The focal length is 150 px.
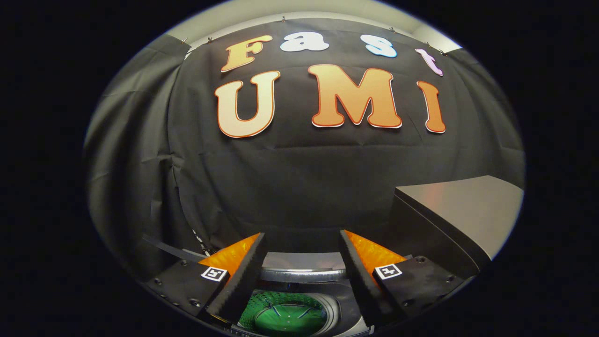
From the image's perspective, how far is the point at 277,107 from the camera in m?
0.562

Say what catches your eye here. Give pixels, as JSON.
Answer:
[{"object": "cable", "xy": [204, 248]}, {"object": "washing machine", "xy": [304, 262]}, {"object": "green perforated drum", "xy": [286, 316]}]

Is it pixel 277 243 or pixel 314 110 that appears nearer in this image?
pixel 314 110

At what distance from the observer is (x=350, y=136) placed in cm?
55.9

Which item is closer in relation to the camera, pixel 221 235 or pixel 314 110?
pixel 314 110

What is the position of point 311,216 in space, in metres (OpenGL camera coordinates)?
(0.032, -0.210, -0.644)

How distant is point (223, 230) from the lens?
2.411 feet

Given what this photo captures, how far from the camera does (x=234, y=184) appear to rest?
655 millimetres

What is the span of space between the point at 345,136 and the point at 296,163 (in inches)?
8.92

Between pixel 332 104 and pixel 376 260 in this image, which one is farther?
pixel 332 104

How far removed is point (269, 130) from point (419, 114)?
0.686 m

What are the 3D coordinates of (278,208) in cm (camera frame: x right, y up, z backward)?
(-11.1, -17.0, -65.1)

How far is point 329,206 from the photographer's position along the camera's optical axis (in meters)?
0.626

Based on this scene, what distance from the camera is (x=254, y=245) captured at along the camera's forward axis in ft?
0.378

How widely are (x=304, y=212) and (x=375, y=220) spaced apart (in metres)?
0.324

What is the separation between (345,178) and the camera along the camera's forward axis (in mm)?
595

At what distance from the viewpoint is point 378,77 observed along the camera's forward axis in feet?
1.607

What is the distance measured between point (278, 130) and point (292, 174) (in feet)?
0.692
